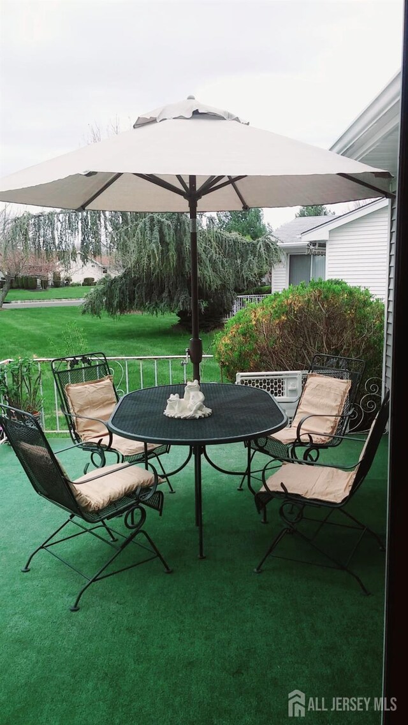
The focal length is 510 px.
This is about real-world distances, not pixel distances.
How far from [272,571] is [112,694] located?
110 centimetres

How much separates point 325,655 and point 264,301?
4391 mm

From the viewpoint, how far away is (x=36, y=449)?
98.5 inches

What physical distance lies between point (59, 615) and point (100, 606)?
0.19 meters

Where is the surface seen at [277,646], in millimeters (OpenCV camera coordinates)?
(316, 1221, 2186)

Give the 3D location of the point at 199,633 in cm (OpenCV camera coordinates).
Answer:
(-2, 122, 228)

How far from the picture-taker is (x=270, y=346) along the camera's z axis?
230 inches

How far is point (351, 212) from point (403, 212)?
9232mm

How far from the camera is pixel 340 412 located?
3.76m

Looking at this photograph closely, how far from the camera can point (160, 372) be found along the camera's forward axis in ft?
38.3

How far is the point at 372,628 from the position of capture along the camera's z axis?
2297 mm

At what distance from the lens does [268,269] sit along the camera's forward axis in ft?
42.4

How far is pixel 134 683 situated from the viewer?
200cm

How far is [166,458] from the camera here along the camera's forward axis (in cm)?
465

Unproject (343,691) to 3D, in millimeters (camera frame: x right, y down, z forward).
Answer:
(534, 1256, 1943)

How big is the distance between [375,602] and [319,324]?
141 inches

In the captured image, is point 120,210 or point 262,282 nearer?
point 120,210

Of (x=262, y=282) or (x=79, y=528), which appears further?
(x=262, y=282)

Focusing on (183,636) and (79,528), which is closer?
(183,636)

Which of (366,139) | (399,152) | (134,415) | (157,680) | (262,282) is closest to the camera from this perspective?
(399,152)

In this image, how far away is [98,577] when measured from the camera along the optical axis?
269cm

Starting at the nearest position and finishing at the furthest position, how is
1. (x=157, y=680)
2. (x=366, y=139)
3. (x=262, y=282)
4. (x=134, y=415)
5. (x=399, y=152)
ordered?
(x=399, y=152) < (x=157, y=680) < (x=134, y=415) < (x=366, y=139) < (x=262, y=282)

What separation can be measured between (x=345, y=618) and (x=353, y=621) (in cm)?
4
